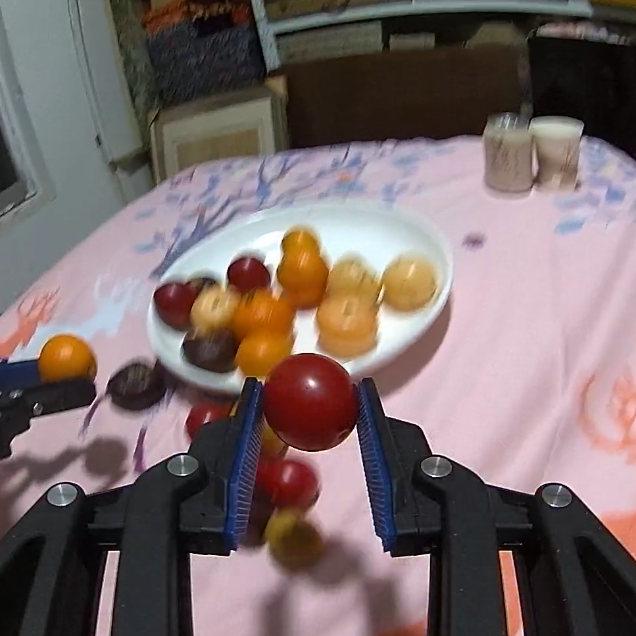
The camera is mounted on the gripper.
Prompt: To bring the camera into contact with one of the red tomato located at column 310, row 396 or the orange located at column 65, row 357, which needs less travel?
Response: The red tomato

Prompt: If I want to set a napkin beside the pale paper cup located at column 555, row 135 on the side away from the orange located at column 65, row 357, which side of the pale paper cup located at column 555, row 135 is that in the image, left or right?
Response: Right

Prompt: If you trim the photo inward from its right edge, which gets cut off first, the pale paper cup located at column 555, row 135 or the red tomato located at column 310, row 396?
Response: The pale paper cup

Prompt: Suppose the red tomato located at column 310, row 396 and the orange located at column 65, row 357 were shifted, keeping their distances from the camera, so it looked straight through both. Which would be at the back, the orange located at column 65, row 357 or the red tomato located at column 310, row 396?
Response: The orange

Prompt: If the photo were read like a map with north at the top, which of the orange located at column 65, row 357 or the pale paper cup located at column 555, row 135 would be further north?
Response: The pale paper cup

